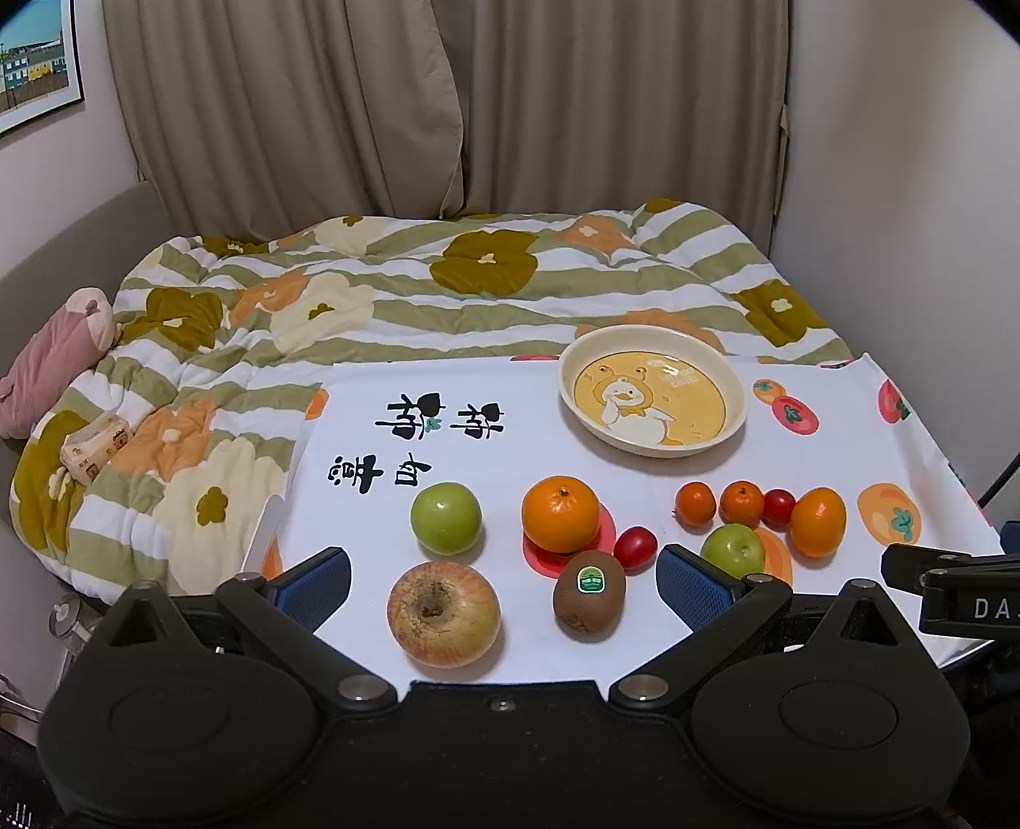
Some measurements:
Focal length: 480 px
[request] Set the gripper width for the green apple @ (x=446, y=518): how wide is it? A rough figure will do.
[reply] Side to side, the width of the green apple @ (x=446, y=518) is about 5 centimetres.
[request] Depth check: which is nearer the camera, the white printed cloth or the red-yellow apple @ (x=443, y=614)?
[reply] In the comparison between the white printed cloth and the red-yellow apple @ (x=443, y=614), the closer to the camera is the red-yellow apple.
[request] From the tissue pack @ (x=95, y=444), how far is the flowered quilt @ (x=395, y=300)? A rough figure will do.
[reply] The real-world distance between the tissue pack and the flowered quilt is approximately 68 centimetres.
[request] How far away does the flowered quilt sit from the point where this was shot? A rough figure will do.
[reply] The estimated depth of the flowered quilt from the camera is 96 centimetres.
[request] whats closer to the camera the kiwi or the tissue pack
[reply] From the camera's viewpoint, the closer of the kiwi and the tissue pack is the kiwi.
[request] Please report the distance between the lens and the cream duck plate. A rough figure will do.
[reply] As far as I can tell, the cream duck plate is 48 centimetres from the camera.
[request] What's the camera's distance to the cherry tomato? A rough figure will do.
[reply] The cherry tomato appears at a camera distance of 34 centimetres.
